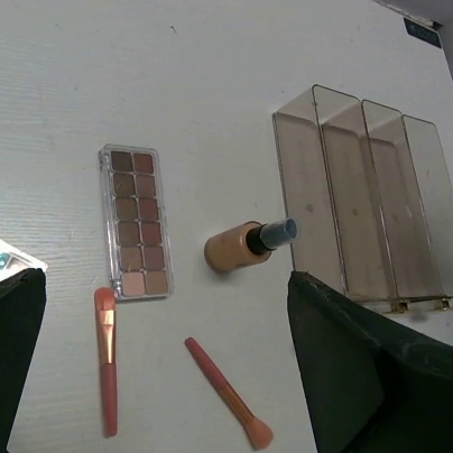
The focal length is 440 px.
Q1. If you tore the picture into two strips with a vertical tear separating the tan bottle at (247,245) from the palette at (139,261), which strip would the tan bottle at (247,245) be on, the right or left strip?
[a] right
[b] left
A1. [a]

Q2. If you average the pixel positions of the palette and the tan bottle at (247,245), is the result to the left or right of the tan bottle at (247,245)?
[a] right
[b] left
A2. [b]

